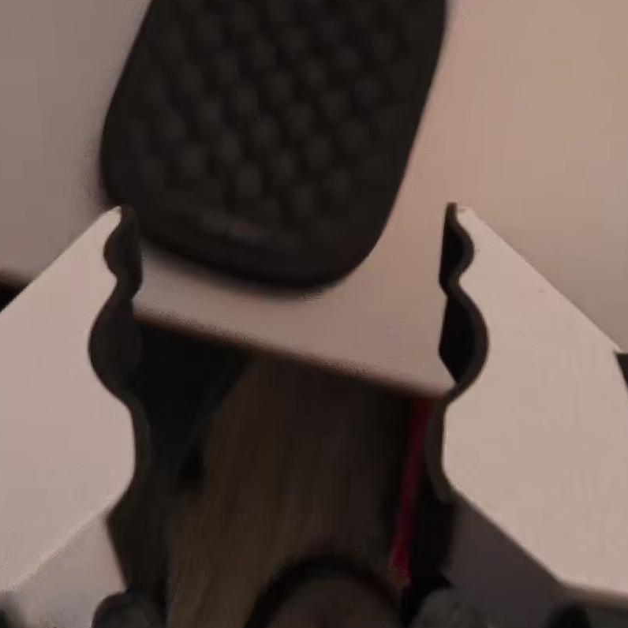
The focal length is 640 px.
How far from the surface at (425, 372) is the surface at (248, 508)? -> 0.796 m
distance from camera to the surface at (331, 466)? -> 1.040 m
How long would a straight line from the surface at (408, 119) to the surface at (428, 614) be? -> 0.237 m
